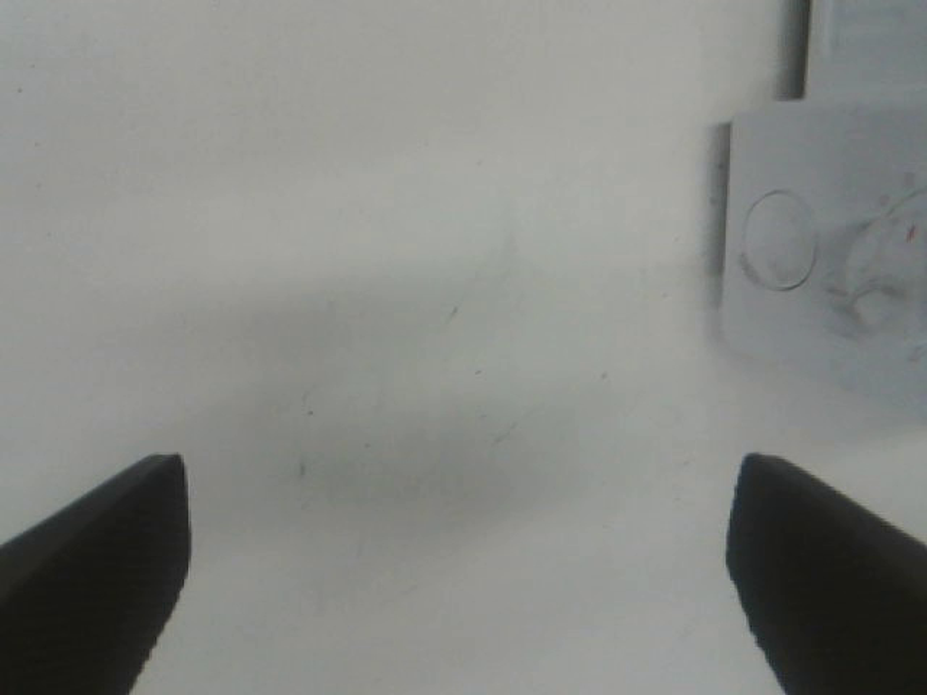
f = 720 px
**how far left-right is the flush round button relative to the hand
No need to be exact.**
Right by 121 mm.

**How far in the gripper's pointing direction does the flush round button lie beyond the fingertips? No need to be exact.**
159 mm.

